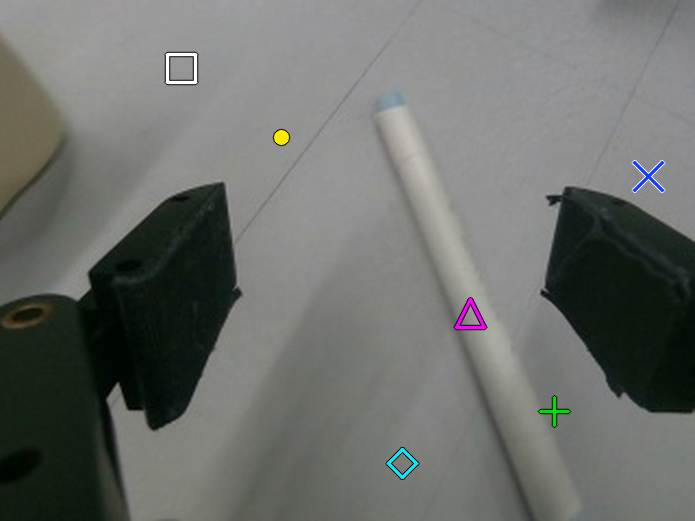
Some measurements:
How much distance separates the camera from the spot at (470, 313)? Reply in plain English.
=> From the viewpoint of this photo, the spot at (470, 313) is 5.8 inches away.
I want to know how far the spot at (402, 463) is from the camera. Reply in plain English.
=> In camera coordinates, the spot at (402, 463) has a depth of 5.3 inches.
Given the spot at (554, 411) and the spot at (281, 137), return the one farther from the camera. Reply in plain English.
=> Given the spot at (554, 411) and the spot at (281, 137), the farther one from the lens is the spot at (281, 137).
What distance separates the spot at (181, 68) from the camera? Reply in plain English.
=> The distance from the camera to the spot at (181, 68) is 7.2 inches.
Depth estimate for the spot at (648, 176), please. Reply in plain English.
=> In this image, the depth of the spot at (648, 176) is roughly 6.6 inches.
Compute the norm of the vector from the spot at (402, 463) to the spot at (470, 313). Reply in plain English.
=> The distance of the spot at (402, 463) from the spot at (470, 313) is about 1.9 inches.
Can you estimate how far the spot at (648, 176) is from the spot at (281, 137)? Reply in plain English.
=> The distance separating the spot at (281, 137) and the spot at (648, 176) is roughly 5.3 inches.
